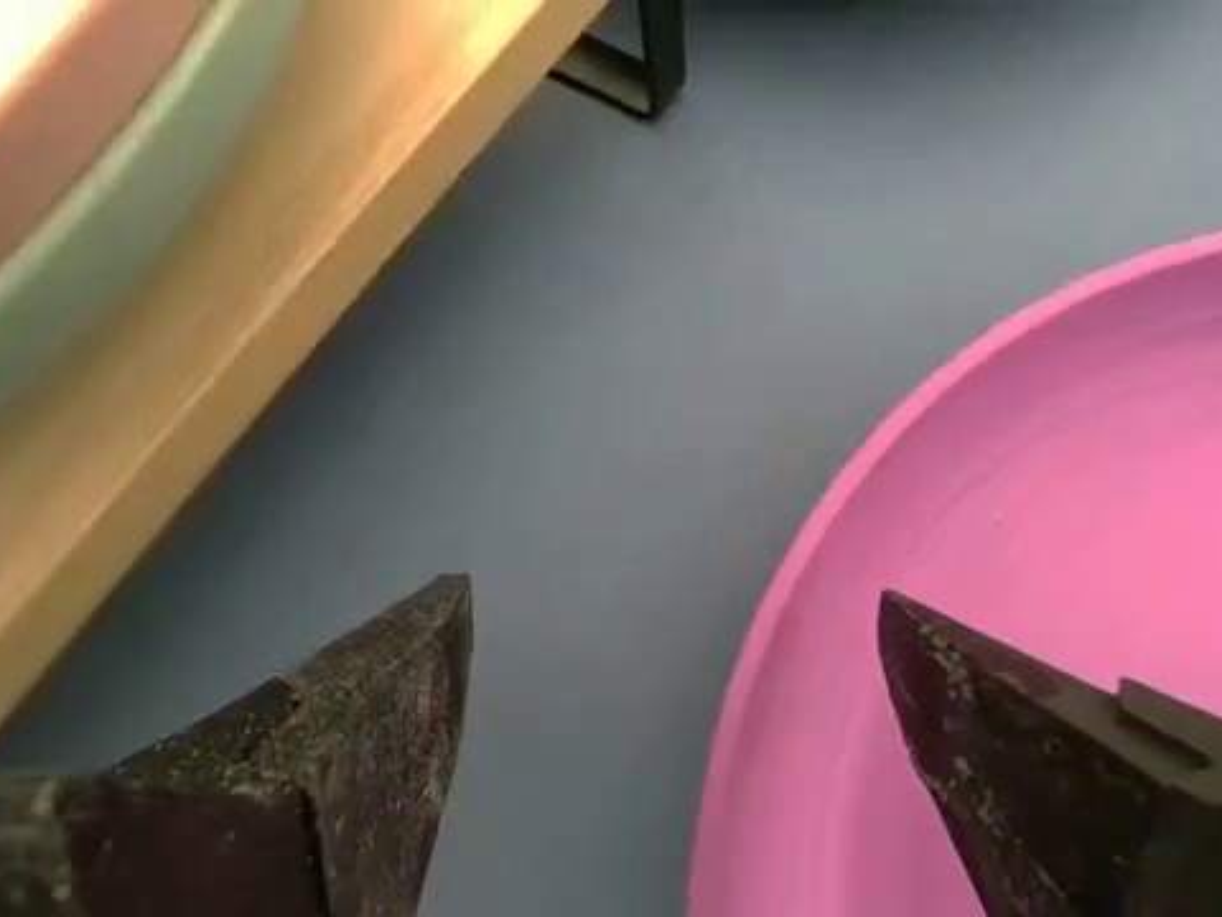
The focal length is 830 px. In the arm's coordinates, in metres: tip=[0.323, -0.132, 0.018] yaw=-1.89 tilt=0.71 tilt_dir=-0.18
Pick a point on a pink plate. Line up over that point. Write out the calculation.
Pink plate: at (1121, 487)
Going straight down, the gripper lands at: (666, 627)
Gap right in the picture ≈ 0.066 m
Gap up in the picture ≈ 0.018 m
Picture right, in the arm's axes = (cos(yaw), sin(yaw)) = (cos(-1.89), sin(-1.89)) = (-0.314, -0.949)
Picture up, in the arm's axes = (-sin(yaw), cos(yaw)) = (0.949, -0.314)
Move = gap right · picture right + gap up · picture up = 0.066 · (-0.314, -0.949) + 0.018 · (0.949, -0.314) = (-0.004, -0.068) m
Target = tip + move = (0.323, -0.132) + (-0.004, -0.068) = (0.319, -0.200) m
Distance to move = √((-0.004)² + (-0.068)²) = 0.068 m
Already lined up (within 0.02 m)? 0.068 ≥ 0.02, so no
